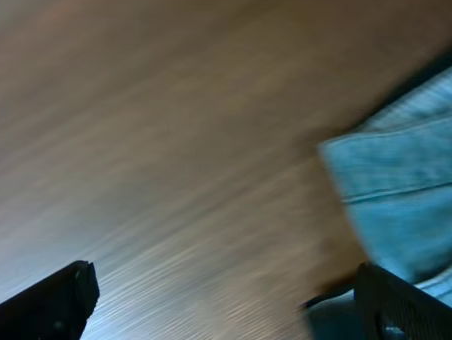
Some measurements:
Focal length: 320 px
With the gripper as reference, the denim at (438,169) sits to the right.
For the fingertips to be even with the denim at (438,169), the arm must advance 103 mm.
